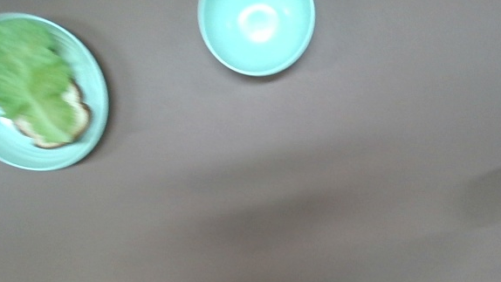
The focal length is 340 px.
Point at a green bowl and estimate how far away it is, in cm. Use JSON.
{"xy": [256, 10], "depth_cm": 43.3}
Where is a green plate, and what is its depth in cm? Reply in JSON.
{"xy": [0, 139], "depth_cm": 46.4}
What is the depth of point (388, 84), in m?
0.46
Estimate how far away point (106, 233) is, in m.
0.51
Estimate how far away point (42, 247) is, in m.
0.51
